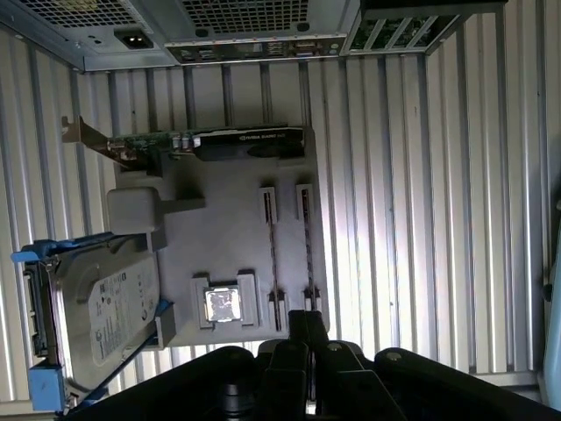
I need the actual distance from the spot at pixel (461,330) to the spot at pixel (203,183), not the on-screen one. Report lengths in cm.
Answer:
Estimated: 30.8 cm.
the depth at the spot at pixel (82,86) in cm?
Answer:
The depth is 34.9 cm.
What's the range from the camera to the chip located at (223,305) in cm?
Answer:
Depth: 34.4 cm.
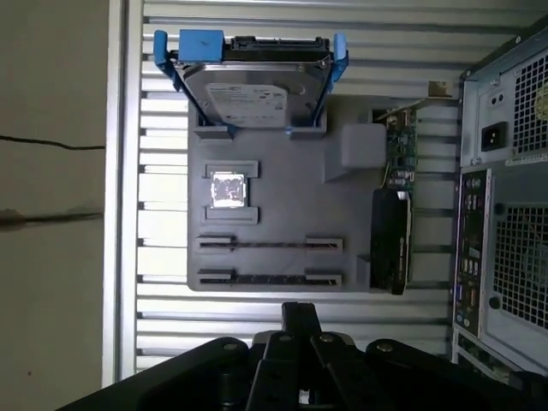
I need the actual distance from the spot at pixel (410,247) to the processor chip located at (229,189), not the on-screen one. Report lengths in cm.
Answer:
Estimated: 17.7 cm.
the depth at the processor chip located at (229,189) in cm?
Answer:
The depth is 34.1 cm.
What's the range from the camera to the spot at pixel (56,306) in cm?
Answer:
Depth: 114.4 cm.
